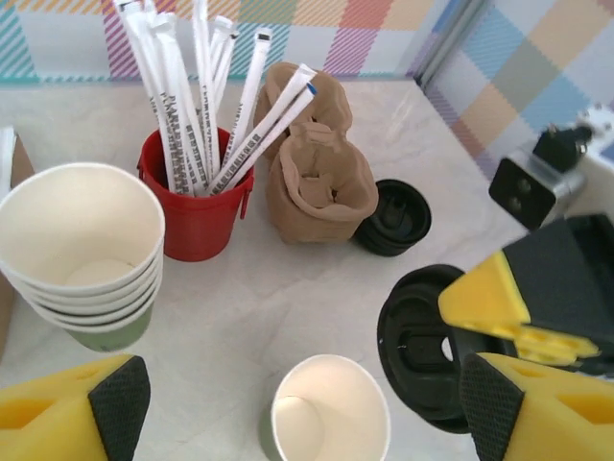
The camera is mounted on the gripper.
- Sweeping the cup away from the black lid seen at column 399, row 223 means moving it which way in the image, left or right?
- left
- Which horizontal direction in the camera image points from the cup toward the black lid: right or left?
- right
- Suppose a person claims the black lid is closer to the lens than the cup. Is that person right or wrong?
- wrong
- Would the black lid need a longer hook than the cup to pull it in to the camera?
- yes
